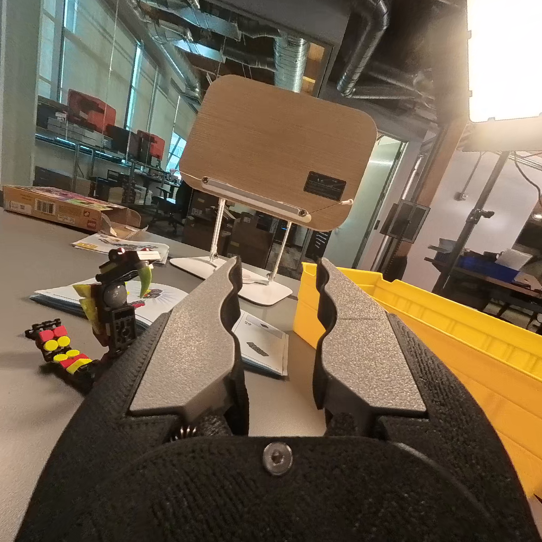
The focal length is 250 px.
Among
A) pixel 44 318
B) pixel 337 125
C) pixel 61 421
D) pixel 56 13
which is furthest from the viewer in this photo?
pixel 56 13

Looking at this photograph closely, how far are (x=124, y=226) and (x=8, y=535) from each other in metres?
0.628

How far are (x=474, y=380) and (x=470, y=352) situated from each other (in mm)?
22

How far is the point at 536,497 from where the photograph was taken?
0.199m

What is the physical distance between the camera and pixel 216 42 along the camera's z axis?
3.788 metres

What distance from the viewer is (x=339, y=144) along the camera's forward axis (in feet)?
1.556

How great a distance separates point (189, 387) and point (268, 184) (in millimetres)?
456

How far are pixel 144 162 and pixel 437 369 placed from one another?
5426mm

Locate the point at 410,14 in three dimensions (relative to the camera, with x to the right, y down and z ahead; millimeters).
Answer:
(1419, -2594, 2636)

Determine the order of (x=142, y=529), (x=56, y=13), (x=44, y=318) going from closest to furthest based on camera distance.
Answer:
(x=142, y=529) → (x=44, y=318) → (x=56, y=13)

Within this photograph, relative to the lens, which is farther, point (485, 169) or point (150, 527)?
point (485, 169)

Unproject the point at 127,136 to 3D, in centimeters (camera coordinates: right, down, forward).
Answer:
(-222.4, -208.1, 413.8)

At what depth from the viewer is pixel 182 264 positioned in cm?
49.6

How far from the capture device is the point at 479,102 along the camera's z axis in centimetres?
63.6

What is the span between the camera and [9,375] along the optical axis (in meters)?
0.174

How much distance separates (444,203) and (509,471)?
5.442 m

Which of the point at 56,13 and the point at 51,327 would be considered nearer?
the point at 51,327

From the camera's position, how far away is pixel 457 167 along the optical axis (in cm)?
431.1

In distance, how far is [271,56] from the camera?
3.906 metres

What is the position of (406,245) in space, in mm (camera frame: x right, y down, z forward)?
(1503, -270, 2749)

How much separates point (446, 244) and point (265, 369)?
2.511 meters

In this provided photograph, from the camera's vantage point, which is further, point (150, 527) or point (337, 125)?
point (337, 125)

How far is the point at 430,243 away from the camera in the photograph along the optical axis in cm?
439.5
